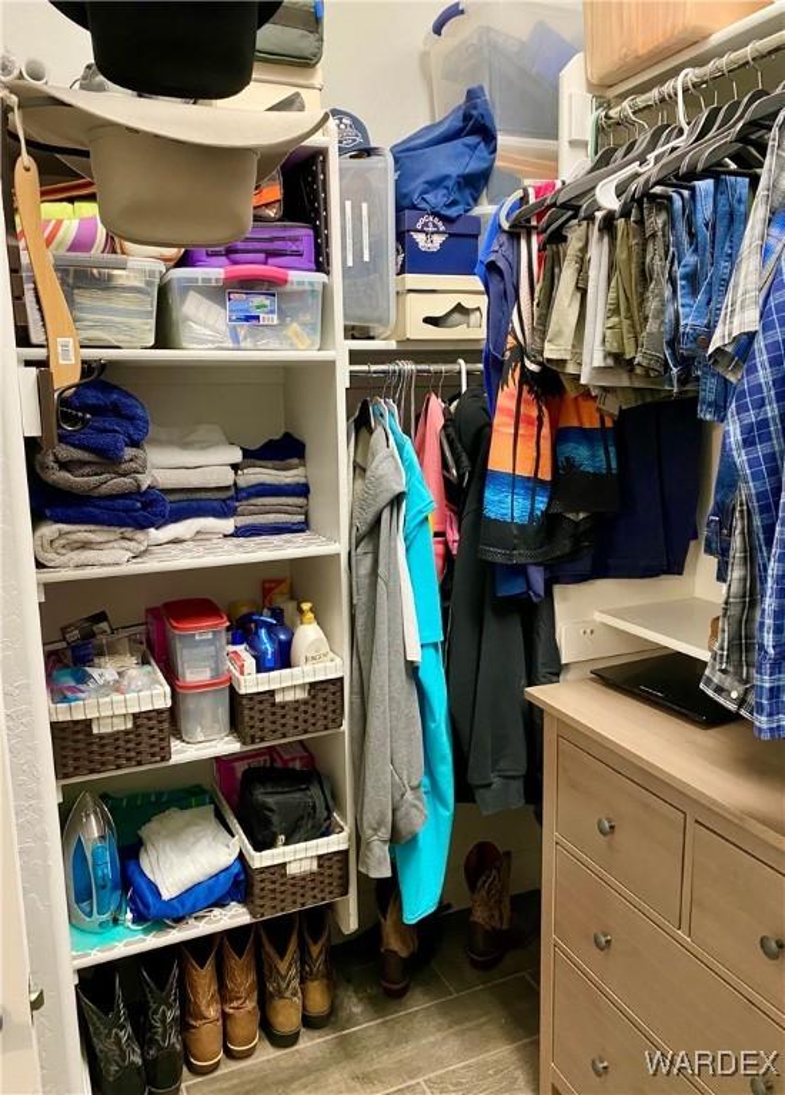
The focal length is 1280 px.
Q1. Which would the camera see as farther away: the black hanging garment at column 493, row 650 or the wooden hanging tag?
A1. the black hanging garment

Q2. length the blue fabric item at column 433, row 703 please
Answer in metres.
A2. ~0.99 m

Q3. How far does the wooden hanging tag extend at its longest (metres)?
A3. ~0.33 m

